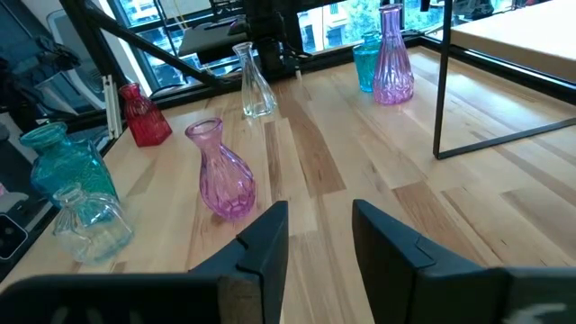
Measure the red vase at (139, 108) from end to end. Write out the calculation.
Actual size ~ 11.7 cm
Opposite edges: (127, 84), (157, 144)
Apparent size = sqrt((157 - 127)**2 + (144 - 84)**2) = 67 px
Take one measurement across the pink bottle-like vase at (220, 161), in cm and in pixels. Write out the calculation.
Actual size ~ 11.2 cm
Opposite edges: (207, 118), (237, 218)
Apparent size = sqrt((237 - 207)**2 + (218 - 118)**2) = 104 px
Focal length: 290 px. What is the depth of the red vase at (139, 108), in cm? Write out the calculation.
Depth = focal length * actual size / apparent size = 290 * 11.7 / 67 = 50.6 cm
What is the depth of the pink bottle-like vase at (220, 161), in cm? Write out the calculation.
Depth = focal length * actual size / apparent size = 290 * 11.2 / 104 = 31.2 cm
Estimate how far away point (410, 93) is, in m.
0.48
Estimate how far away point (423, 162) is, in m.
0.35
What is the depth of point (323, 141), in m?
0.43
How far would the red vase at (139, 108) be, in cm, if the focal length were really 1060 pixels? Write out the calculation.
Depth = focal length * actual size / apparent size = 1060 * 11.7 / 67 = 185.1 cm
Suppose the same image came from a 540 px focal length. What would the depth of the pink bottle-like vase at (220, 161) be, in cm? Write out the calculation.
Depth = focal length * actual size / apparent size = 540 * 11.2 / 104 = 58.2 cm
